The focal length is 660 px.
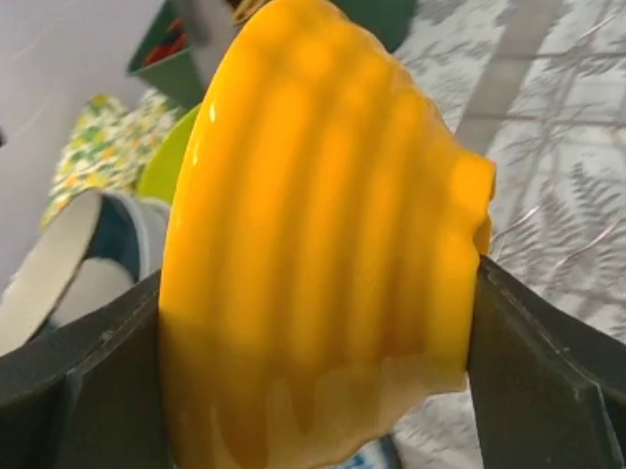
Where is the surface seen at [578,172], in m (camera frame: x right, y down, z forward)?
(0.143, -0.033, 0.344)

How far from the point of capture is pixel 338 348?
118 mm

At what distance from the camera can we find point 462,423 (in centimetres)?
31.8

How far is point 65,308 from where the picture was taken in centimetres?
32.0

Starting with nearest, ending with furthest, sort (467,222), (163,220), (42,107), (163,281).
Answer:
1. (163,281)
2. (467,222)
3. (163,220)
4. (42,107)

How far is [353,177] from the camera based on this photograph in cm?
12.1

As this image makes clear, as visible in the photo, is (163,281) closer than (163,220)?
Yes

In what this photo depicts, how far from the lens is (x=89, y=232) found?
1.119 feet

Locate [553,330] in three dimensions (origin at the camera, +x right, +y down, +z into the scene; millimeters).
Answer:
(36, 14, 99)

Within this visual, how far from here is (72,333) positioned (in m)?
0.100

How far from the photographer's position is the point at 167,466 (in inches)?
4.77

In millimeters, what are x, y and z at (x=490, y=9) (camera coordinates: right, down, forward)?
(130, -165, 463)

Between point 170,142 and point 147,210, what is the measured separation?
6.09 inches

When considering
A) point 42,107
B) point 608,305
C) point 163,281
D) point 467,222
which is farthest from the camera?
point 42,107

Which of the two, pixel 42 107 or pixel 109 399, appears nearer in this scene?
pixel 109 399

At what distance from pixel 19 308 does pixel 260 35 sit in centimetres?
30.8

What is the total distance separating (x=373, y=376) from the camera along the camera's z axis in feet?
0.409

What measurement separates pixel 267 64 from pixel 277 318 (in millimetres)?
47

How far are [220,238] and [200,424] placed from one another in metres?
0.033

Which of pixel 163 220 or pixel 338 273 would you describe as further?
pixel 163 220

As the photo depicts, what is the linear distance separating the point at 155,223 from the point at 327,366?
0.884ft

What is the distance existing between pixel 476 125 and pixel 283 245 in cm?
32.4

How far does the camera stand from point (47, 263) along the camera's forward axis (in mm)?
378
